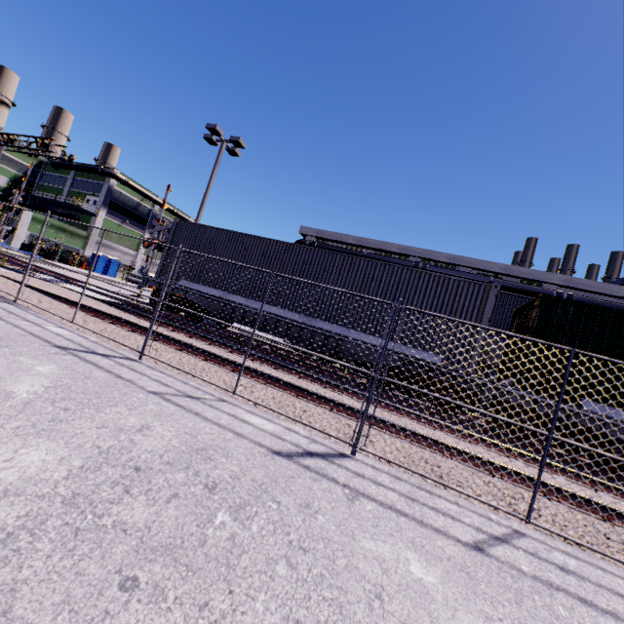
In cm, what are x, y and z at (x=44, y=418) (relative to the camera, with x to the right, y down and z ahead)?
(-258, 103, 301)

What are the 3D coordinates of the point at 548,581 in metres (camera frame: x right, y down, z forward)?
(2.08, 2.37, 2.74)

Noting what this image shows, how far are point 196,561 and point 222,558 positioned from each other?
0.55 ft

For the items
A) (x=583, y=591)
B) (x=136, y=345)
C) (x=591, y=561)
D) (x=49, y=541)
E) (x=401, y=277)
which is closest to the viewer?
(x=49, y=541)

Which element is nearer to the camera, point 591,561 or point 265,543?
point 265,543

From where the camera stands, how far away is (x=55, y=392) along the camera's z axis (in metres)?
3.42

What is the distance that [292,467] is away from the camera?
339 centimetres

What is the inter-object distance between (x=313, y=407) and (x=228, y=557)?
3509 millimetres

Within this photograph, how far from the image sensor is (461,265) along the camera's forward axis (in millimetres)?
25359

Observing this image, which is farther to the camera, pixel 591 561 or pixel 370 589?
pixel 591 561

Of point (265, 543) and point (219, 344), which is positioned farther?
point (219, 344)

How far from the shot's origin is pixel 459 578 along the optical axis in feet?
7.95

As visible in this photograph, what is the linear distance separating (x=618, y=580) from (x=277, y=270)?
10165 millimetres

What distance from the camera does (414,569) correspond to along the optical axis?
7.70ft

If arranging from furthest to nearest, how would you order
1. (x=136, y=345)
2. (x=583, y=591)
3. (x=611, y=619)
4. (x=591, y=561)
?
(x=136, y=345) > (x=591, y=561) > (x=583, y=591) > (x=611, y=619)

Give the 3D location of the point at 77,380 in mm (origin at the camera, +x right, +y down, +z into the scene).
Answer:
(-2950, 865, 3926)

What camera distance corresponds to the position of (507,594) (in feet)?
7.94

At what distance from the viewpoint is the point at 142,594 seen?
1812 mm

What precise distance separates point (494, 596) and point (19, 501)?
3.53 meters

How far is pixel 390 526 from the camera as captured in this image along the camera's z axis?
284 cm

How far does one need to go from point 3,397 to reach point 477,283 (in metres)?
10.0

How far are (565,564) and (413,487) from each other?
5.02ft

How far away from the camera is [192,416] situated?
12.9 ft
